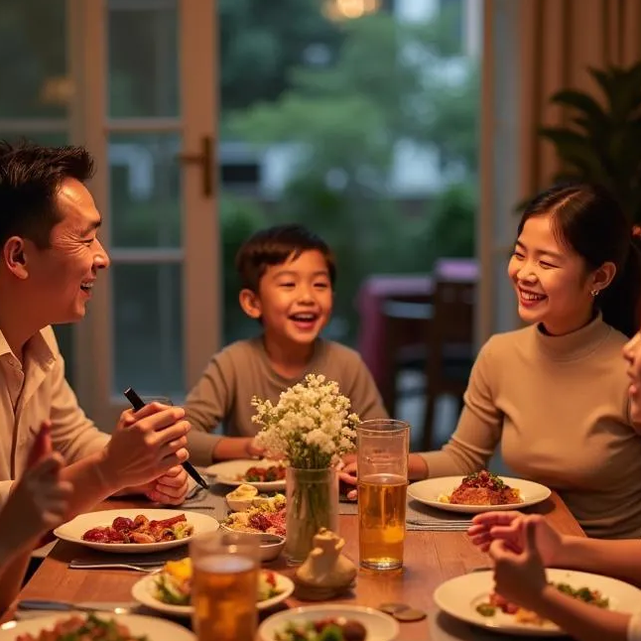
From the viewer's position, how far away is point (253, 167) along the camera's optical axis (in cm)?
1037

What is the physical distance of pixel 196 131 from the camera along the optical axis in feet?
15.7

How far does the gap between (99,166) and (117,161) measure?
2.7 inches

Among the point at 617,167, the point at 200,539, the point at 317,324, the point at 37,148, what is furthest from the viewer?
the point at 617,167

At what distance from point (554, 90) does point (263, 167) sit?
579 centimetres

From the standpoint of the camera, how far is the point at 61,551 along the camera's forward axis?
2.11 meters

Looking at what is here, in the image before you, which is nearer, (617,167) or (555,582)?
(555,582)

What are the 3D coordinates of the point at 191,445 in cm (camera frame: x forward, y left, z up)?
(279, 26, -25)

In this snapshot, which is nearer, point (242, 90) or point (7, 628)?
point (7, 628)

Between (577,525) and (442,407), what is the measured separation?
16.6ft

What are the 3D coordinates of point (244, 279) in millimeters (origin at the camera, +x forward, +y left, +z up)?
(3087, 170, 92)

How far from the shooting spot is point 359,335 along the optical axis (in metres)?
8.57

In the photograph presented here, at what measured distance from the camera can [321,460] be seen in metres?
1.98

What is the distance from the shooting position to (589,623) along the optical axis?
1599 mm

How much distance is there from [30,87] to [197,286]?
981mm

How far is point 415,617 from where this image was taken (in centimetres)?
176

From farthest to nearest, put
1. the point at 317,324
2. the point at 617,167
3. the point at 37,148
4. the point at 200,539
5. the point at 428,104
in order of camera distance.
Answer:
the point at 428,104 > the point at 617,167 > the point at 317,324 > the point at 37,148 > the point at 200,539

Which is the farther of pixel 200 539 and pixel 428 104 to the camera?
pixel 428 104

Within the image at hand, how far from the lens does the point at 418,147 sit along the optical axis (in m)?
10.0

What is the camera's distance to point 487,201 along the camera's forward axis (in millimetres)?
4834

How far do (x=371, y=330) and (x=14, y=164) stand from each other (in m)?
4.07

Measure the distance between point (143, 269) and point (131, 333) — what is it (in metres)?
0.23

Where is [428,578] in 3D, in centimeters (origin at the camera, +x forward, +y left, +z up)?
(196, -15, -37)
